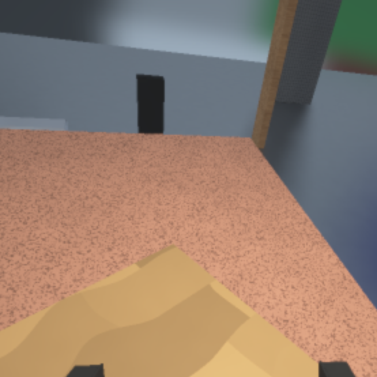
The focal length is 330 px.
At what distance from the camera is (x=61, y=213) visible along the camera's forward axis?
0.424m

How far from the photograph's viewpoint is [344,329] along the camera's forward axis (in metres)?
0.291

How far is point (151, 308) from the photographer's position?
30.6cm

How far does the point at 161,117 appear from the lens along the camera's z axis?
2.066m

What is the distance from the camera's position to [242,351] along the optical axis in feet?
0.881

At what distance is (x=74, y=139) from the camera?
1.961ft

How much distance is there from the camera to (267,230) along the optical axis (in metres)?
0.422

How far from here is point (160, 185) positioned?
49.6 centimetres
